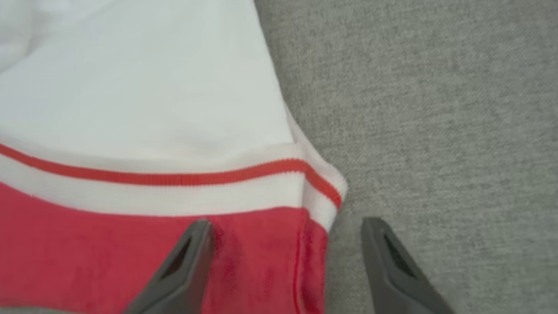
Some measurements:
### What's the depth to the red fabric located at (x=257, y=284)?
Seen from the camera, the red fabric located at (x=257, y=284) lies at a depth of 96 mm.

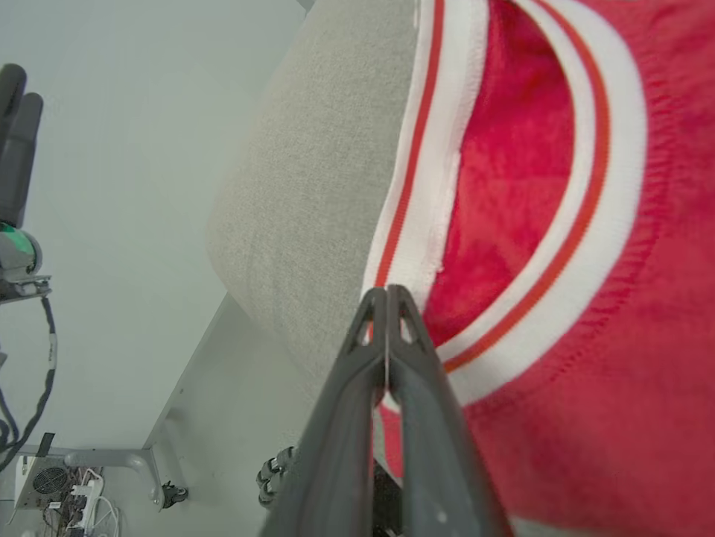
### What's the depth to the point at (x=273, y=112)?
Seen from the camera, the point at (x=273, y=112) lies at a depth of 404 mm.

